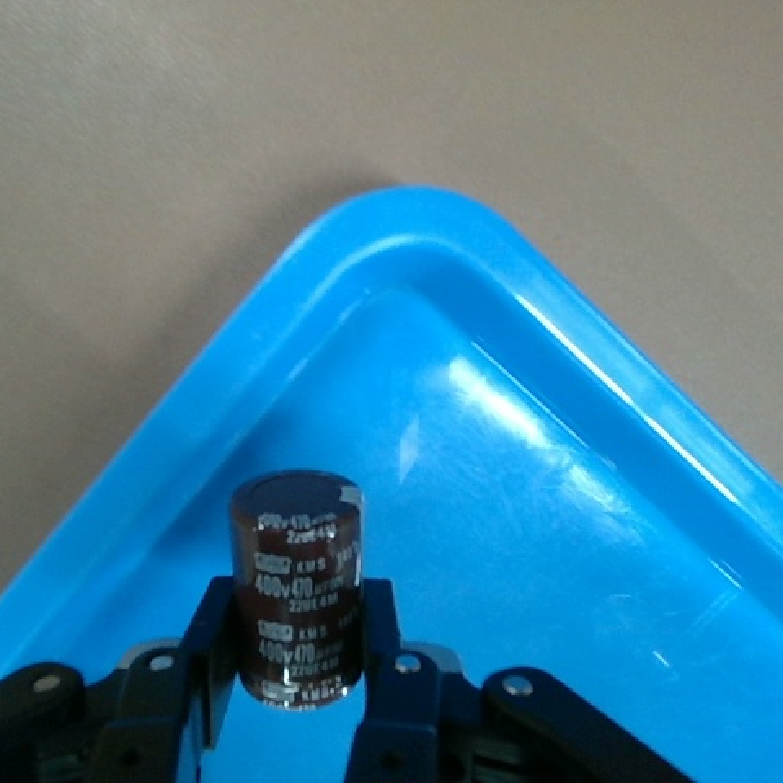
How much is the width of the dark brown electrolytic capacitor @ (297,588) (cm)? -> 2.7 cm.
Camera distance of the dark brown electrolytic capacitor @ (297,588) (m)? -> 0.130 m.
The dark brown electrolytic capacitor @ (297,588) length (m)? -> 0.052 m.
